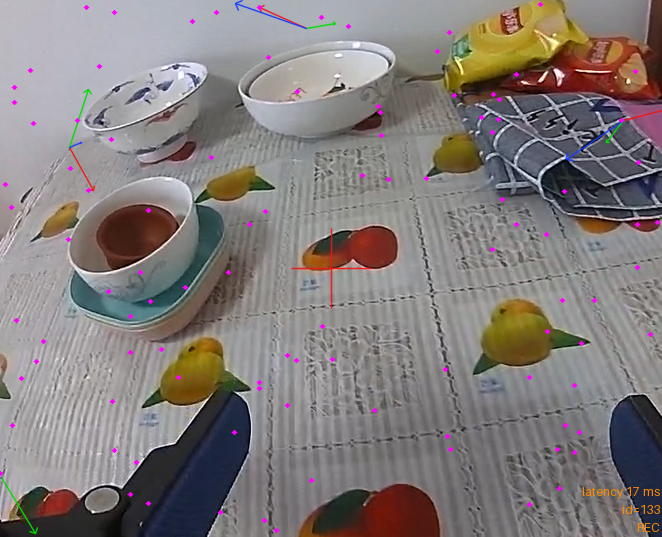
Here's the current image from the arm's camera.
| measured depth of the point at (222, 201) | 0.526m. |
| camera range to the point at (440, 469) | 0.285m. |
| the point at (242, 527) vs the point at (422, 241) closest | The point at (242, 527). |
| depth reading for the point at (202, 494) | 0.093m. |
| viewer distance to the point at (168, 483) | 0.085m. |
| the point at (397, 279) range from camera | 0.405m. |
